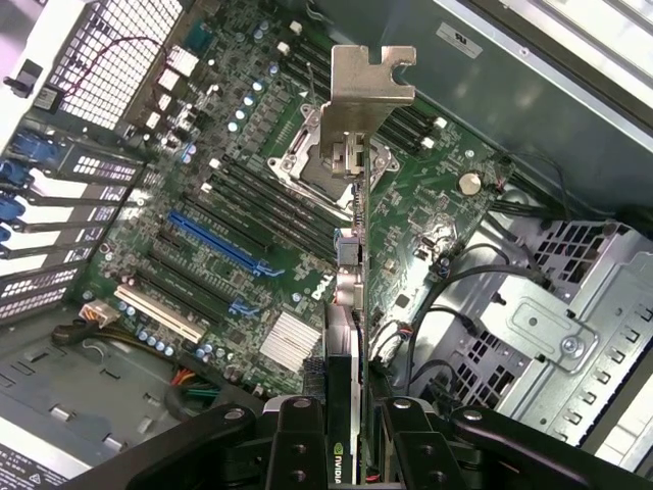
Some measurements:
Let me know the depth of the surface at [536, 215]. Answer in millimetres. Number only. 382
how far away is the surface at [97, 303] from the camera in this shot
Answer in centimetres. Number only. 35.8
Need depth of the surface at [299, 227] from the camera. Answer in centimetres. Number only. 36.4
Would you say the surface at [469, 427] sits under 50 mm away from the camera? No
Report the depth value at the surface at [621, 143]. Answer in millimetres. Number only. 231
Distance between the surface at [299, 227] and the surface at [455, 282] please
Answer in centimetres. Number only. 15.8
